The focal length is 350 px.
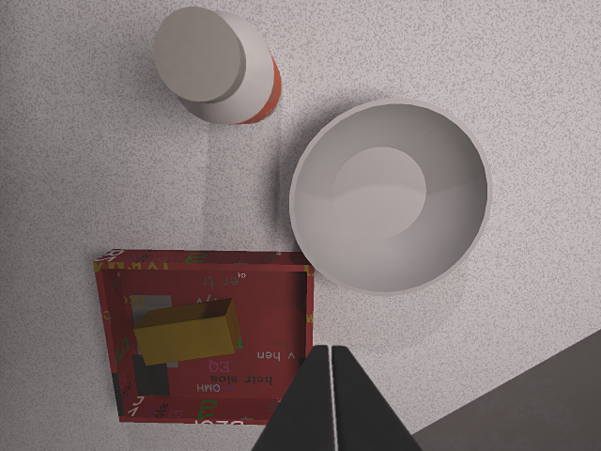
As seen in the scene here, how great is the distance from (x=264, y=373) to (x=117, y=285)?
0.436 feet

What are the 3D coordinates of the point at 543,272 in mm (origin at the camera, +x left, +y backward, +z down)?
(-181, -262, 35)

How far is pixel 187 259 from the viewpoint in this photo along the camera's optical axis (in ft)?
0.794

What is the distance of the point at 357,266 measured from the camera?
24.1cm

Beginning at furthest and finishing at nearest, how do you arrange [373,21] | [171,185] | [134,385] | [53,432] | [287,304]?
[53,432] > [134,385] > [287,304] > [171,185] > [373,21]

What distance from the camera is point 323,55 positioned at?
22.2 cm

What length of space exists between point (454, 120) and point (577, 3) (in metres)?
0.112

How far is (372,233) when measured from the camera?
25.0cm

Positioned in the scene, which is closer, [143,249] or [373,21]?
[373,21]

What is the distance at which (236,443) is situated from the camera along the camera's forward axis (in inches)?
12.24

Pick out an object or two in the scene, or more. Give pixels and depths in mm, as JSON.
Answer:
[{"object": "bottle", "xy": [217, 66], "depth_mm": 122}, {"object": "bowl", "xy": [391, 196], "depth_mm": 243}, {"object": "block", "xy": [188, 332], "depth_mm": 245}, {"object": "tray", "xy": [214, 379], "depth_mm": 288}]

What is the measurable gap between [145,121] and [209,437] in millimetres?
267

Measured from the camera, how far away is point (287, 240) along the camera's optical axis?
0.257m

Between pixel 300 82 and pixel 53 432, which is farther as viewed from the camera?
pixel 53 432

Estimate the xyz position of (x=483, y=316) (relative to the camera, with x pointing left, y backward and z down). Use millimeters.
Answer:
(-142, -272, 70)

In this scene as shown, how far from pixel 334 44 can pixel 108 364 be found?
298mm

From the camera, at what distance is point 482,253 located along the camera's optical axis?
0.258m

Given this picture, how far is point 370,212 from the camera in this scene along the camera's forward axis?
246mm
